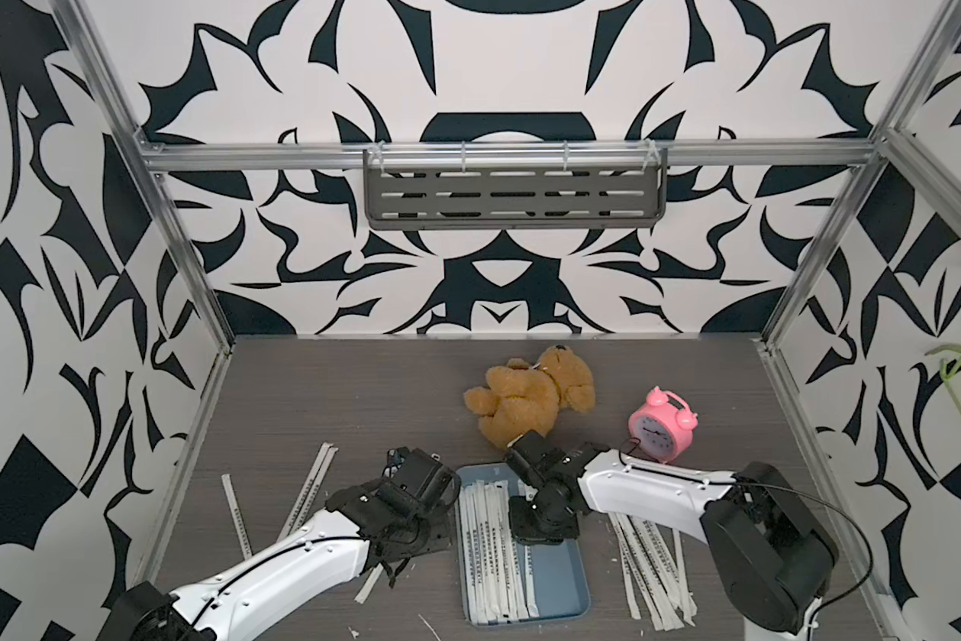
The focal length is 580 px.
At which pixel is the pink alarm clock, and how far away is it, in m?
(664, 418), 0.981 m
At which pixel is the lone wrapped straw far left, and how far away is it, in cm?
(228, 486), 100.2 cm
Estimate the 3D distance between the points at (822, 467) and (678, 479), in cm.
68.0
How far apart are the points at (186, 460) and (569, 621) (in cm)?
75.8
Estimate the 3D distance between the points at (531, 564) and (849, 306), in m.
0.734
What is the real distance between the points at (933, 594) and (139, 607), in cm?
107.2
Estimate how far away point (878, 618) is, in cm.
88.7
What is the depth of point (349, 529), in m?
0.580
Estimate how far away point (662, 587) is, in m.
0.890
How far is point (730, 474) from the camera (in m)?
0.558
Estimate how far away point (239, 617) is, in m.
0.459
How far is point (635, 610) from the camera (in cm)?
87.3
